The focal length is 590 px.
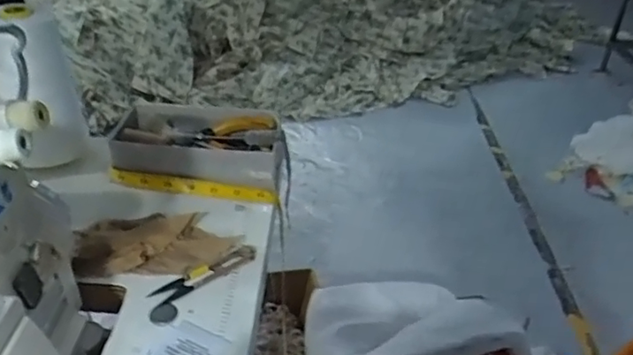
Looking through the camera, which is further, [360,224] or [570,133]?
[570,133]

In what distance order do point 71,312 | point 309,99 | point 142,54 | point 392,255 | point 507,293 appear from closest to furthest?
1. point 71,312
2. point 507,293
3. point 392,255
4. point 142,54
5. point 309,99

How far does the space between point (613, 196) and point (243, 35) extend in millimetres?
1691

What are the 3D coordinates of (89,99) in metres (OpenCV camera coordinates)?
(-0.891, -0.307, 2.306)

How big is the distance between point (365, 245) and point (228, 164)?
4.340ft

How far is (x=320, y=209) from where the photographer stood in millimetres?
1971

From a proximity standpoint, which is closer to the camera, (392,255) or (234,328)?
(234,328)

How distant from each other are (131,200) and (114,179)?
0.034 meters

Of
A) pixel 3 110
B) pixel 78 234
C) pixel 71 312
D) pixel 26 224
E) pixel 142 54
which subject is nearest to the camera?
pixel 3 110

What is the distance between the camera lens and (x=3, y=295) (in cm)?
35.5

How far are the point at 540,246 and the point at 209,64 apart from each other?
5.120 ft

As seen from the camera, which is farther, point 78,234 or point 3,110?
point 78,234

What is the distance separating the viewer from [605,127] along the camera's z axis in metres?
2.547

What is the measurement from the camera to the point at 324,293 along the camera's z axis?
1.097m

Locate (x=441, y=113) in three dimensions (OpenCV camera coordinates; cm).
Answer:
(57.9, -29.7, 271.8)

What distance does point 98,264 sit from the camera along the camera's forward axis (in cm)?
51.9

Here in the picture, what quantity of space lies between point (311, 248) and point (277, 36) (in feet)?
4.257

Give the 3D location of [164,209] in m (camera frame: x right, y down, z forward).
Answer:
(-0.159, 0.034, 0.616)

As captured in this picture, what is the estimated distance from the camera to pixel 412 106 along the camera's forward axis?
2.751m

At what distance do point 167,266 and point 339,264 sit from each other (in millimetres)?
1334

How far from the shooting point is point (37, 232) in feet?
1.329

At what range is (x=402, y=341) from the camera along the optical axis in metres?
1.027

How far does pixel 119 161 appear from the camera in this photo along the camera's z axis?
63.6cm
